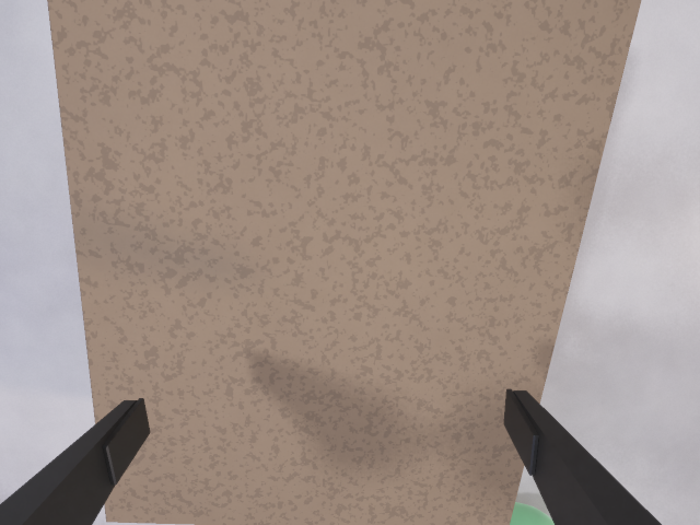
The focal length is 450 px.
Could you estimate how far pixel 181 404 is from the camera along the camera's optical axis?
18.6 cm

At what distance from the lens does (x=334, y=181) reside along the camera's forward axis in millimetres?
160

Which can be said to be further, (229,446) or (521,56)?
(229,446)

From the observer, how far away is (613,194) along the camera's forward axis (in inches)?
9.89

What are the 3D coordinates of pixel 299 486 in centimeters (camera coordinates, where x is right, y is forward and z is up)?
(-2.3, 20.2, -10.1)

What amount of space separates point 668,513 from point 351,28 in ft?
1.29

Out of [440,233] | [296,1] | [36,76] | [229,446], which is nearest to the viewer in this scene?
[296,1]

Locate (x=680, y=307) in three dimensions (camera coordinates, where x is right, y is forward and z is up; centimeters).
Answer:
(20.2, 27.5, -2.8)

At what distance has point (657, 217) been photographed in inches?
10.09

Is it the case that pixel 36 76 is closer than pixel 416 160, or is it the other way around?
pixel 416 160

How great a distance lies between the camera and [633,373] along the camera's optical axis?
0.948ft

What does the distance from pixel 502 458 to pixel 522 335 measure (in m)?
0.06

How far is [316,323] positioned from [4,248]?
193 millimetres

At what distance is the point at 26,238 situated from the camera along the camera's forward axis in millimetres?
246

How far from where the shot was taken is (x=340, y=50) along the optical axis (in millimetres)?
147

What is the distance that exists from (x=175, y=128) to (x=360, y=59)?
0.07 meters

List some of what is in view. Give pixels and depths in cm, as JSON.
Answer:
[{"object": "box", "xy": [328, 242], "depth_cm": 16.7}]

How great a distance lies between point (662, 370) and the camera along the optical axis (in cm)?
28.9
